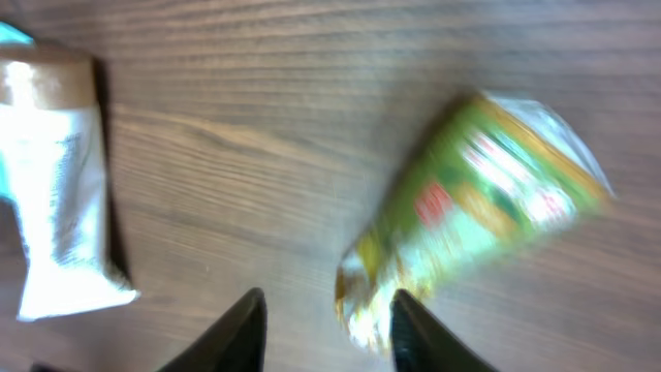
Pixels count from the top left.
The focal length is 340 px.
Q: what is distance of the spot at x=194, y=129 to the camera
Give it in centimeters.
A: About 20.4 cm.
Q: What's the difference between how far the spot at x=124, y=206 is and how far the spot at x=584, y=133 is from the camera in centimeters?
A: About 11.0 cm.
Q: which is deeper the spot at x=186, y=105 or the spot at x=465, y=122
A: The spot at x=186, y=105.
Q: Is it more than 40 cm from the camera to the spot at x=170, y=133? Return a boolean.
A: False
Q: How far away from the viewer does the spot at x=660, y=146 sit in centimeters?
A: About 13.7 cm.
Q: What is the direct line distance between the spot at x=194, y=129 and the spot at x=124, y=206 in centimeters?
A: About 10.2 cm.
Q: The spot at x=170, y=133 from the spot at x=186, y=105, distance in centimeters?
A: About 2.4 cm.
